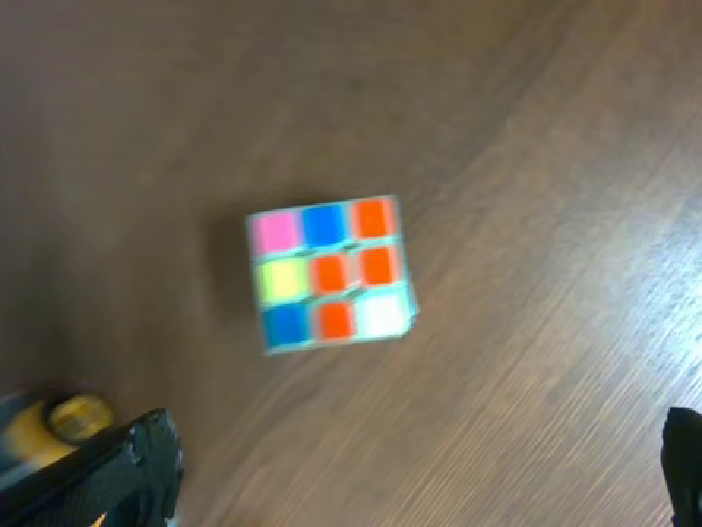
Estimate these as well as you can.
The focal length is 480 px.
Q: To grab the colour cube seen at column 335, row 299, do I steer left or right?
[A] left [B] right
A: A
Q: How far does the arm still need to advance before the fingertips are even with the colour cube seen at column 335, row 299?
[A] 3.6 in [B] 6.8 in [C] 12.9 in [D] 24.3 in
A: A
